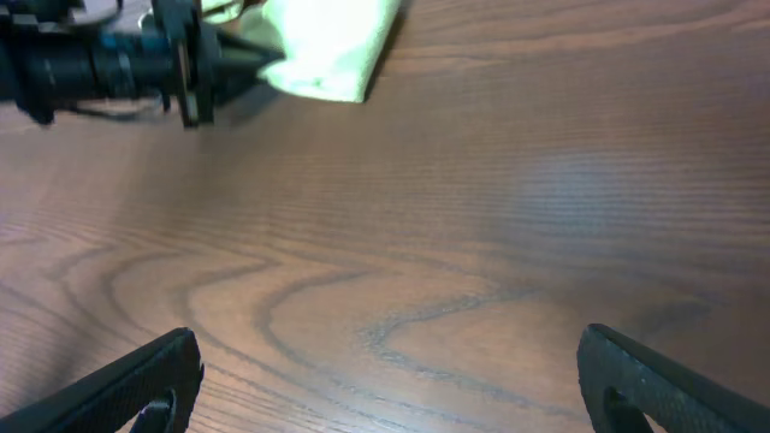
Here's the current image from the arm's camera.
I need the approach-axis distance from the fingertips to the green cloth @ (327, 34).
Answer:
Close to 0.328 m.
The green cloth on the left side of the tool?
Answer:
yep
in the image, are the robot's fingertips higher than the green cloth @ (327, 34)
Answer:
Nope.
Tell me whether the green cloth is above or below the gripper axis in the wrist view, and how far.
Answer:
That's 0.074 m up, gripper frame.
